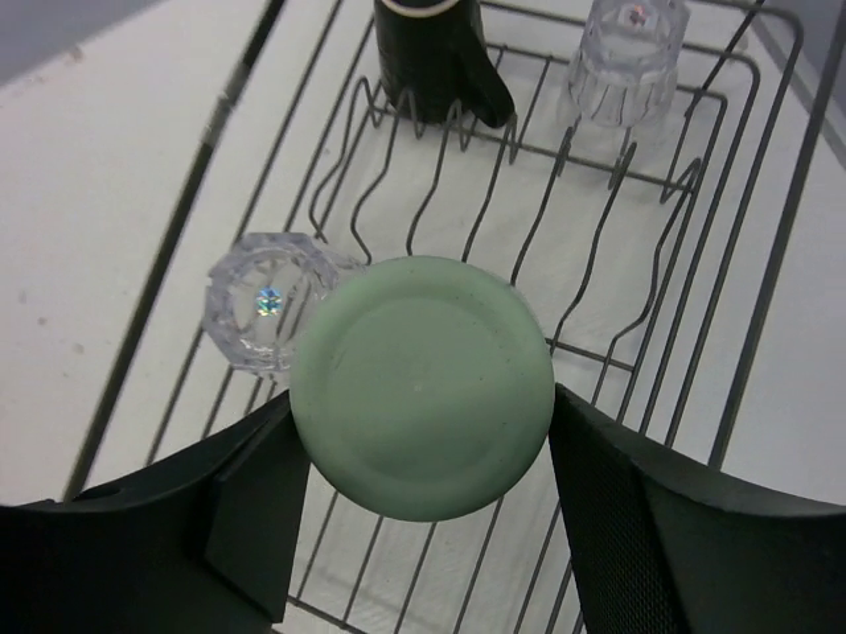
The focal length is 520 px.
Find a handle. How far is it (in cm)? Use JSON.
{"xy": [489, 98], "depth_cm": 29.0}
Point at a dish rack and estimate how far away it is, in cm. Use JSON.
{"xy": [598, 227], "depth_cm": 31.9}
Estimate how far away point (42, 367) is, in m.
0.374
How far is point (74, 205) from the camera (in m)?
0.391
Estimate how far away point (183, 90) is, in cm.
39.1
